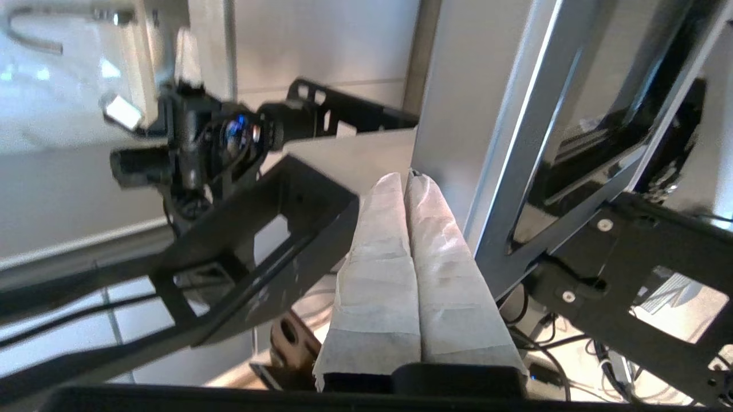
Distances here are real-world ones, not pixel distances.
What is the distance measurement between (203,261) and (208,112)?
23.9cm

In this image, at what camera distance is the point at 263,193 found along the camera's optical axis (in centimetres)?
27.7

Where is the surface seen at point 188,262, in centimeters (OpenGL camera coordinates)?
(-12.4, -3.9, -25.3)

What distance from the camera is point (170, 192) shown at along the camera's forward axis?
1.471 feet

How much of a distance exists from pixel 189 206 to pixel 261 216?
0.765 ft

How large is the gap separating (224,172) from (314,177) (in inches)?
10.10

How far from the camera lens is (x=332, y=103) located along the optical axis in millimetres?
520

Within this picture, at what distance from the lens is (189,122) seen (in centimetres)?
42.4

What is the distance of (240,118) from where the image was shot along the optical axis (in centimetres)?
46.1

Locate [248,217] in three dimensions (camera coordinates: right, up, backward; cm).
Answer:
(-8.9, -0.9, -27.3)

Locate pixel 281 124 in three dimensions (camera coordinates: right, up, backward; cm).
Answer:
(-11.9, 11.2, -50.5)

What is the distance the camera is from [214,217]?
0.258 meters

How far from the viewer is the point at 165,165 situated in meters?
0.437

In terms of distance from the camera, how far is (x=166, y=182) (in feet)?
1.448

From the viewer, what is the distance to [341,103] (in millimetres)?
511
